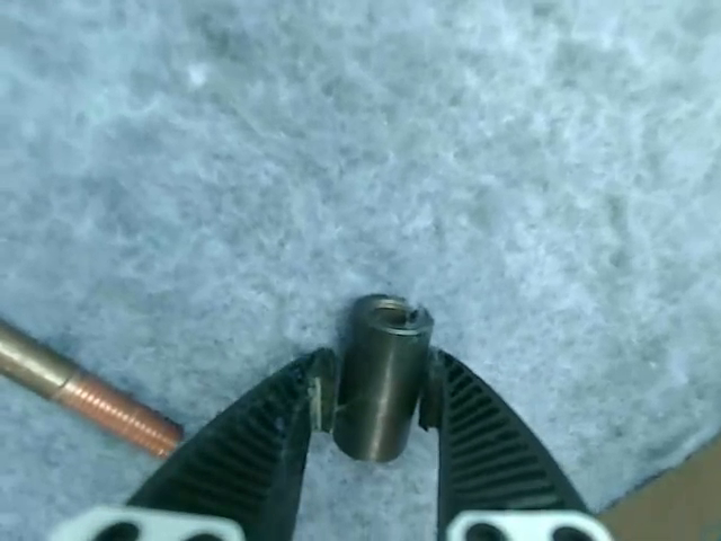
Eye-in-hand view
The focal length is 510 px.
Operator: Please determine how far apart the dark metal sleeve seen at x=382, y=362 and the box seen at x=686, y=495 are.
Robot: ~84 mm
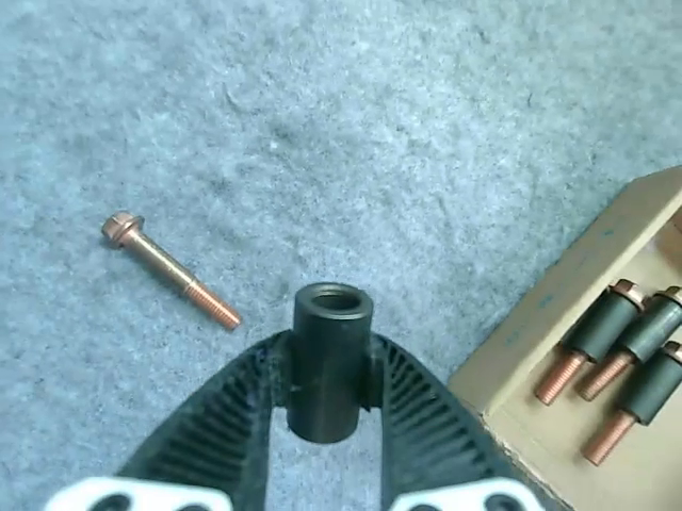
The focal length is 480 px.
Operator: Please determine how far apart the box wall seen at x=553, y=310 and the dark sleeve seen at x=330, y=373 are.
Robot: ~132 mm
